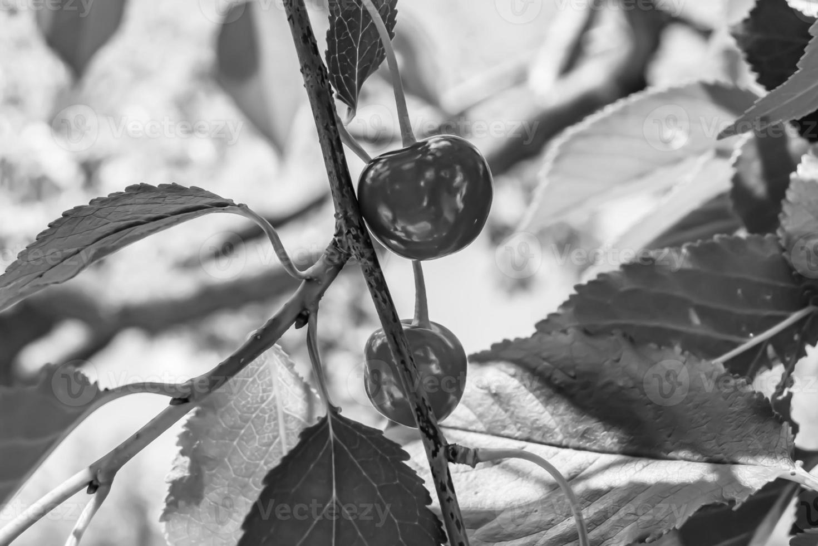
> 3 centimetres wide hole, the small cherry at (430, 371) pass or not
yep
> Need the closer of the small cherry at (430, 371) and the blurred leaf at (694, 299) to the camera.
the small cherry
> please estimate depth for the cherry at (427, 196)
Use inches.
6.4 inches
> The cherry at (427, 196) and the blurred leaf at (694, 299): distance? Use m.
0.075 metres
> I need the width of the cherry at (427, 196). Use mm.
20 millimetres
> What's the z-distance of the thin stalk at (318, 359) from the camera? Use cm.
16.3 centimetres
